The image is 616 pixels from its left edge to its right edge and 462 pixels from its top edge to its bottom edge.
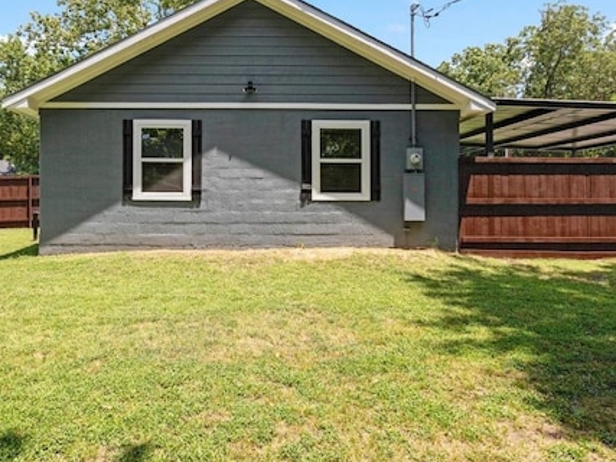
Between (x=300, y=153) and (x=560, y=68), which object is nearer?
(x=300, y=153)

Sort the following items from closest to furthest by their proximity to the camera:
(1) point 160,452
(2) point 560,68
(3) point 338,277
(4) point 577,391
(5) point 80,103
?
1. (1) point 160,452
2. (4) point 577,391
3. (3) point 338,277
4. (5) point 80,103
5. (2) point 560,68

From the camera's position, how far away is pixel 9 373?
133 inches

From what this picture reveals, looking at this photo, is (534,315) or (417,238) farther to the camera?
(417,238)

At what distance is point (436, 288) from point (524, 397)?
291 cm

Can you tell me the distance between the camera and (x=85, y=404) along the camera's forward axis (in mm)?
2976

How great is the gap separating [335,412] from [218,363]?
1029mm

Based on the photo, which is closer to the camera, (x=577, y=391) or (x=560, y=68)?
(x=577, y=391)

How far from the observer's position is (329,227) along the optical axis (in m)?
8.50

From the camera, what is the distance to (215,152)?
8.17 metres

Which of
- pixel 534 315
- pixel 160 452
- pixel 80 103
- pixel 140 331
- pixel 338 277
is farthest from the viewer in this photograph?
pixel 80 103

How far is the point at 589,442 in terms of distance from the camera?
2.91m

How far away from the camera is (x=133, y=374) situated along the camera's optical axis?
340 centimetres

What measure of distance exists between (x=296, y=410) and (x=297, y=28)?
6.87m

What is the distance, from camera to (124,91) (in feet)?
25.8

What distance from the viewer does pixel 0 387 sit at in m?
3.17

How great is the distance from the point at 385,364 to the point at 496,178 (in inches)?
240

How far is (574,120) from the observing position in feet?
34.2

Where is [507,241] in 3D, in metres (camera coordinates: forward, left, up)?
(9.08, -3.38, -0.17)

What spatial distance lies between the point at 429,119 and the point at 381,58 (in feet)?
4.29

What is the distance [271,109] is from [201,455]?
6.50 m

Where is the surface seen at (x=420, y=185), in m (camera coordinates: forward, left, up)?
(8.44, -1.82, 0.76)

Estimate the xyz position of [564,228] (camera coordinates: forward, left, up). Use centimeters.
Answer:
(916, -436, 6)
